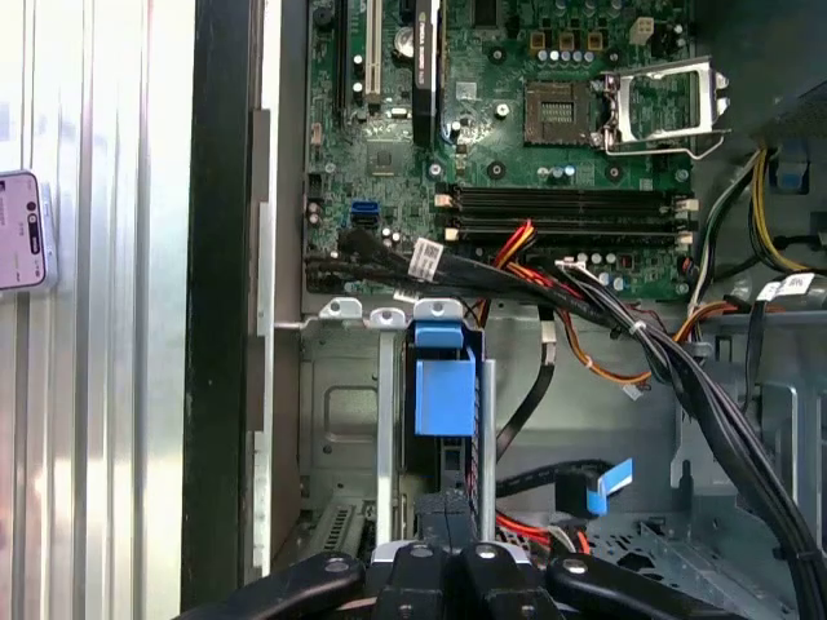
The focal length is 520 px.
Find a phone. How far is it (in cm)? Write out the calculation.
Position in the image: (27, 233)
Opposite edges: (29, 172), (29, 289)
Apparent size = 289 − 172 = 117 px
Real size ≈ 7.7 cm
Distance = focal length × real size ÷ apparent size = 520 × 7.7 ÷ 117 = 34.2 cm
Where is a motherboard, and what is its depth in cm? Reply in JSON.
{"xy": [458, 113], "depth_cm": 32.6}
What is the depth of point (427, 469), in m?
0.185
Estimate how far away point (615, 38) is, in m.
0.326
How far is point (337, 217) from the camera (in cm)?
32.3
